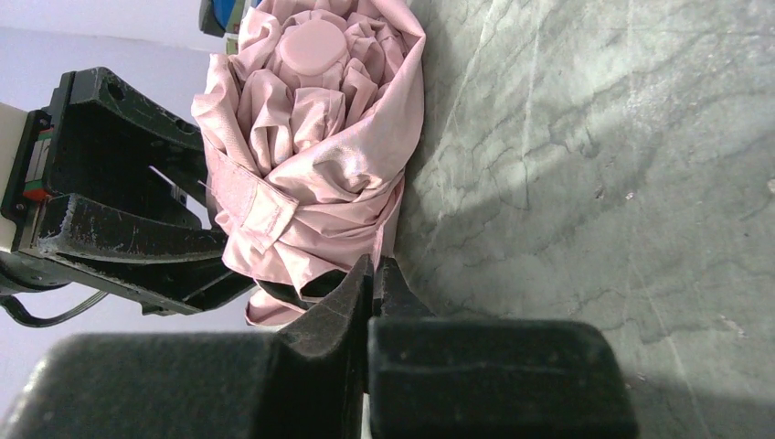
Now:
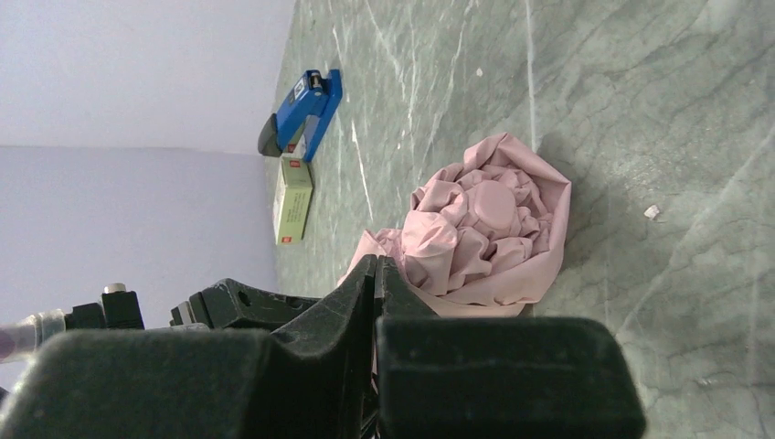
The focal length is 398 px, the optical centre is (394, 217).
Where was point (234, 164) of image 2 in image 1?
[198, 61]
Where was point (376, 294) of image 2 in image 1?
on the gripper
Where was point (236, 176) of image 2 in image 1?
[200, 74]
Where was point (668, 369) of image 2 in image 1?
[471, 162]
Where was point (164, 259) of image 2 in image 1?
hidden
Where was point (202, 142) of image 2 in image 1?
[161, 33]
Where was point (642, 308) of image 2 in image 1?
[459, 102]
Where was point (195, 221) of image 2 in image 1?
hidden
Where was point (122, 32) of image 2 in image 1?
out of view
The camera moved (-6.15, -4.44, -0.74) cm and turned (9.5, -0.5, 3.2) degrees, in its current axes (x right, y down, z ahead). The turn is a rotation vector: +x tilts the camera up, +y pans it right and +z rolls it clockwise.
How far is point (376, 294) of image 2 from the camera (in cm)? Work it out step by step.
In image 1: it moves with the camera, so can't triangulate
Depth ≈ 10.3 cm
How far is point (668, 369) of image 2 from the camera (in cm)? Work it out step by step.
In image 1: (471, 162)
Lens distortion: small
Corrected for the turn = (471, 162) rotated by (-9.5, 0.5, -3.2) degrees = (473, 224)
Disparity in x = 473 - 668 = -195 px
Pixels from centre = 473 - 394 = 79 px
Depth = (focal length × move right - pixels from centre × move ahead) / disparity = (398 × (-6.15) - 79 × (-0.74)) / (-195) = (-2447.7 - (-58.46)) / (-195) = -2389.24 / (-195) = 12.3 cm
